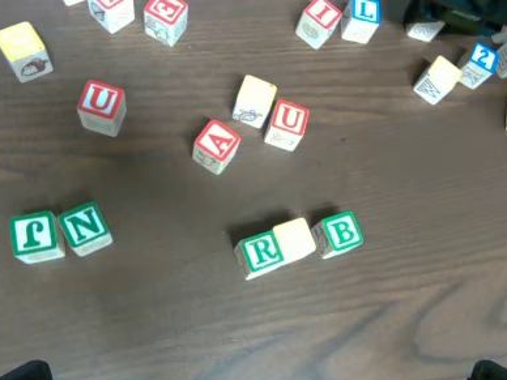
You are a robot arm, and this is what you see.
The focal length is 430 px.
[request] Were this image turned on its side clockwise, would the yellow block at (x=16, y=38) be shown below or above the red-faced cube at (x=101, y=106)?
(a) below
(b) above
[reply] b
[request] If you stood where the camera is, facing the same way, which way, right or left, would you turn your head to look straight at the red-faced cube at (x=101, y=106)?
(a) left
(b) right
[reply] a
[request] From which side should air be blown at the green cube at (x=89, y=237) to move it toward the photo's middle, right or left?
(a) left
(b) right
[reply] a
